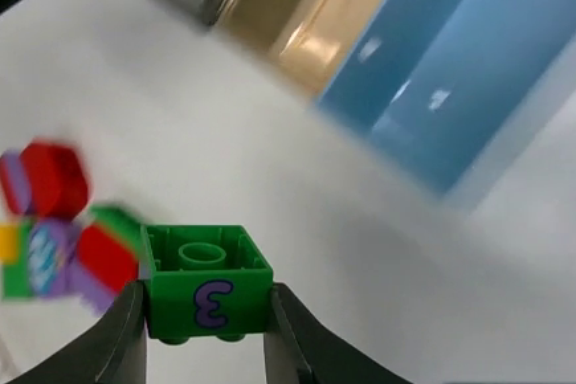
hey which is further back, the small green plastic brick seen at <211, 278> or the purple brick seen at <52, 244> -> the purple brick
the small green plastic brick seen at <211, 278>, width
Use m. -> roughly 0.032m
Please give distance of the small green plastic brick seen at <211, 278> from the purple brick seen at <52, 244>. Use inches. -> roughly 12.0in
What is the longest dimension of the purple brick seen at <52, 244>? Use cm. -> roughly 6.2cm
